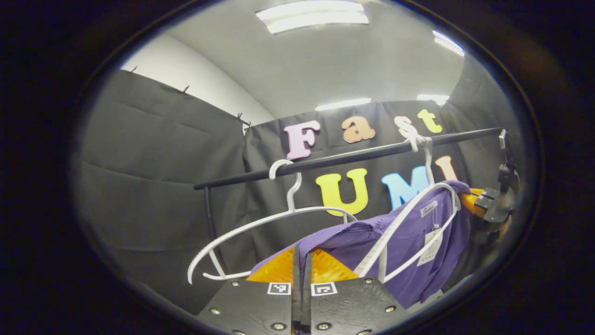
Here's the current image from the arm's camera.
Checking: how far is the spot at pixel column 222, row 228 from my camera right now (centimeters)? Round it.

~75 cm

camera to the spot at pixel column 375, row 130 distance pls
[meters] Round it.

~0.98 m

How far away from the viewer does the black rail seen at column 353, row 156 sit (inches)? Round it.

~8 in

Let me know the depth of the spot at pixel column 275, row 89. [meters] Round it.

~2.24 m

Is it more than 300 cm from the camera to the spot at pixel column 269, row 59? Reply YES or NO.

NO

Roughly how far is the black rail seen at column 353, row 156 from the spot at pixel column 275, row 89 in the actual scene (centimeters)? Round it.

~261 cm

